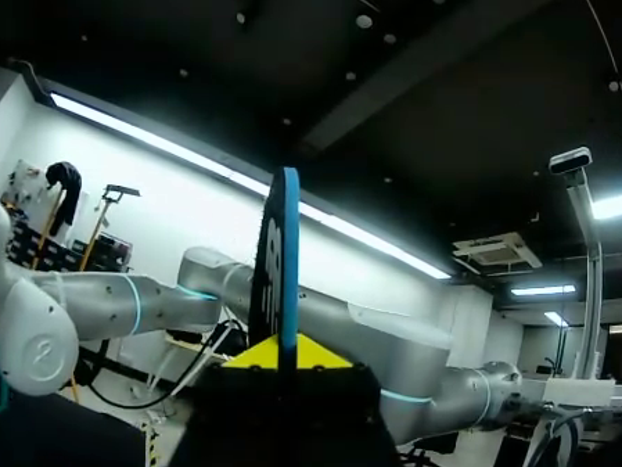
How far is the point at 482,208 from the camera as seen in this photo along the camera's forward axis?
3.530m

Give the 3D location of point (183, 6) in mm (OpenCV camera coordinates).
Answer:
(-1075, -2042, 1827)

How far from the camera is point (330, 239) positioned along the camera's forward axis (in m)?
3.797

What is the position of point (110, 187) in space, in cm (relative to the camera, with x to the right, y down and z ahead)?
(-165.4, -38.6, 198.7)

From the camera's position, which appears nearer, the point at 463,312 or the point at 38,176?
the point at 38,176

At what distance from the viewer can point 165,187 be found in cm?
295.6

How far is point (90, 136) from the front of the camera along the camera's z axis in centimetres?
261.1

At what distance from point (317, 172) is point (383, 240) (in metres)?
1.175

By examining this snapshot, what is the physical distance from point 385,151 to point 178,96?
247.0cm

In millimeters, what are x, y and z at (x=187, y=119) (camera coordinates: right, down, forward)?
(-1330, -1257, 2829)

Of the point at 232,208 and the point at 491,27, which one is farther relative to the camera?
the point at 232,208

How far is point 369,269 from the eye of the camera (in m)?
3.995

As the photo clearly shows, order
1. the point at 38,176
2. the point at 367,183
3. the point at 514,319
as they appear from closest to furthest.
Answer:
the point at 38,176
the point at 367,183
the point at 514,319

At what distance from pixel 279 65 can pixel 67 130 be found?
2682 mm

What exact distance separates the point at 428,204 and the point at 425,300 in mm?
1581

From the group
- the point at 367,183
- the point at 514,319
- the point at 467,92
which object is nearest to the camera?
the point at 467,92

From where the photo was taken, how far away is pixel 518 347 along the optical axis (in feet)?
16.727

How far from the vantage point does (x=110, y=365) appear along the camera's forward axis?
2.404 metres

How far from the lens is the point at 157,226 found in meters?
2.835

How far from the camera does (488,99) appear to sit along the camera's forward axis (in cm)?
201.7

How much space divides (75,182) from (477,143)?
151.44 inches

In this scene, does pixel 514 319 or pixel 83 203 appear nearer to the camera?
pixel 83 203

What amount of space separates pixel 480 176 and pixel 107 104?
4.313 metres
